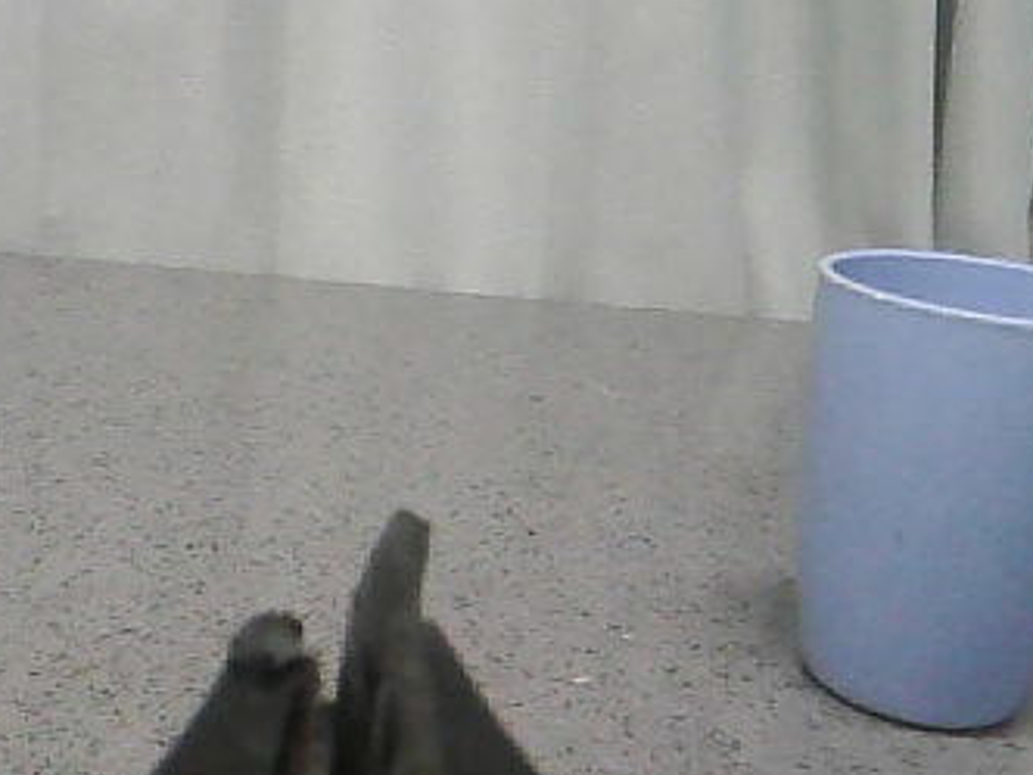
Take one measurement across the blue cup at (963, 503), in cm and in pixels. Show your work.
Physical size ≈ 12.2 cm
Opposite edges: (932, 727), (998, 261)
Apparent size = sqrt((998 - 932)^2 + (727 - 261)^2) = 471 px
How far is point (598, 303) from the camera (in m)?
0.799
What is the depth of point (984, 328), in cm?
33.3
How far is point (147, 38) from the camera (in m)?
0.754
